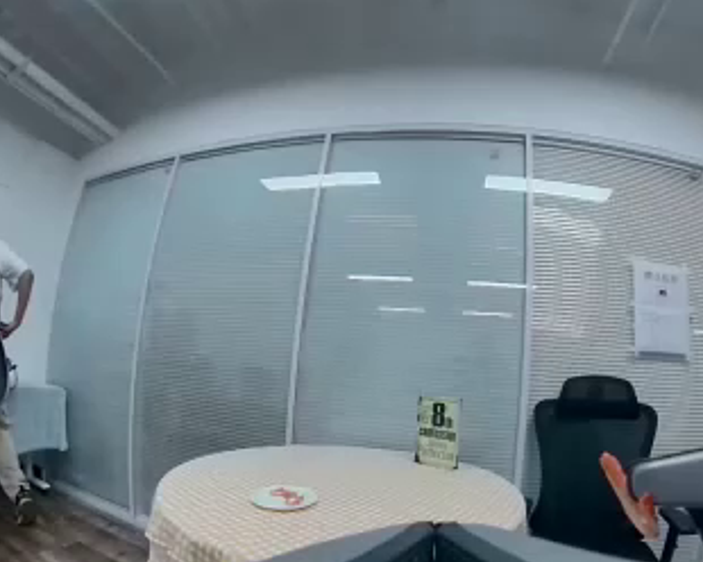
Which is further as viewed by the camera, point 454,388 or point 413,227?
point 413,227

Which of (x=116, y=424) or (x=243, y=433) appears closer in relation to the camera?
(x=243, y=433)

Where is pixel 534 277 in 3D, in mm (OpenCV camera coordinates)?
(835, -42, 1452)

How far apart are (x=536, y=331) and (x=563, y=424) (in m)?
0.438

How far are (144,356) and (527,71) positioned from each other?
9.248 feet

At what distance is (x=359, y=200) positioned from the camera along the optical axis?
71.61 inches

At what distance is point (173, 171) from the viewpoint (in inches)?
89.66

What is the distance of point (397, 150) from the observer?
1.854m

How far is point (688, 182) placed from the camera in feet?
4.475

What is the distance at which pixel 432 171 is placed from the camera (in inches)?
69.32

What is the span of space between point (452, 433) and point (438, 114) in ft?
5.533

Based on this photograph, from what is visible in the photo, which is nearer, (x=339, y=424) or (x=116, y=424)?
(x=339, y=424)

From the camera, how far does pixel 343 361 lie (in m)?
1.588

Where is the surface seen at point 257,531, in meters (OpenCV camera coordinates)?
(-0.191, 0.437, 0.516)

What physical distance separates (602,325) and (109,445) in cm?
288.5

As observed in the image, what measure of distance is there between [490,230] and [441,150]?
0.531 metres

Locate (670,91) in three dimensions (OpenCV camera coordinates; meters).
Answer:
(1.884, -1.344, 1.533)

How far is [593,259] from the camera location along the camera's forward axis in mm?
1397

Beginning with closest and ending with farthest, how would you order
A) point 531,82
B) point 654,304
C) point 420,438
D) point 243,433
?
point 420,438
point 654,304
point 243,433
point 531,82

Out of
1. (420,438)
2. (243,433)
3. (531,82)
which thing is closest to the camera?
(420,438)

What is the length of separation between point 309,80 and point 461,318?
1801mm

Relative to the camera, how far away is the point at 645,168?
1.455 meters

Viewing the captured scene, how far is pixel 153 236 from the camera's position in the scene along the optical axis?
2170 mm
